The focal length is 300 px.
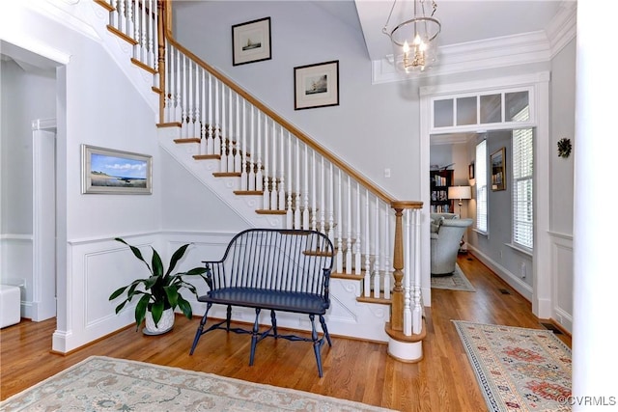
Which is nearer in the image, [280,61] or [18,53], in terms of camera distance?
[18,53]

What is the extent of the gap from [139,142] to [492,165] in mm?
5464

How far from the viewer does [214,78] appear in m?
3.40

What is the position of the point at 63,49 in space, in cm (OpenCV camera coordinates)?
(-201, -128, 243)

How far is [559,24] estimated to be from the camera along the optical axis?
272cm

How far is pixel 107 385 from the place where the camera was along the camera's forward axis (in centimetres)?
199

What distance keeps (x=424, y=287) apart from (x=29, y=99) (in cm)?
477

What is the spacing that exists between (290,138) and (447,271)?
11.3 ft

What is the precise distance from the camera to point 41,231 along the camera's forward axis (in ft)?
10.1

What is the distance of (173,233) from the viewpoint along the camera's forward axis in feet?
11.0

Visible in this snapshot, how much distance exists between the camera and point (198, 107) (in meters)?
3.36

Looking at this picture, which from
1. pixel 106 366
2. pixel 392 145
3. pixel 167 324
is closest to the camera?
pixel 106 366

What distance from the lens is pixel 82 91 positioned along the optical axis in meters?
2.58

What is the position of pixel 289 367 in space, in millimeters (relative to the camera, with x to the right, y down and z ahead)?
(-148, 1209, 2230)

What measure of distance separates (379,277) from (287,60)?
307 cm

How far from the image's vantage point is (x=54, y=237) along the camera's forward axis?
3.14 m

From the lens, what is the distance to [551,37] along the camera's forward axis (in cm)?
289

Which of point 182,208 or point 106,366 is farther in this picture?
point 182,208

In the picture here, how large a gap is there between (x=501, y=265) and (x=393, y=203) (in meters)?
3.50

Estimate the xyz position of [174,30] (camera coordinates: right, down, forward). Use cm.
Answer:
(-209, -273, 462)

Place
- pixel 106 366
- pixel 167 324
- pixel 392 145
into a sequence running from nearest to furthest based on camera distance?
pixel 106 366, pixel 167 324, pixel 392 145

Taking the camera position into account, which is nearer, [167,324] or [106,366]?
[106,366]

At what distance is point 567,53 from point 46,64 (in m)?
4.50
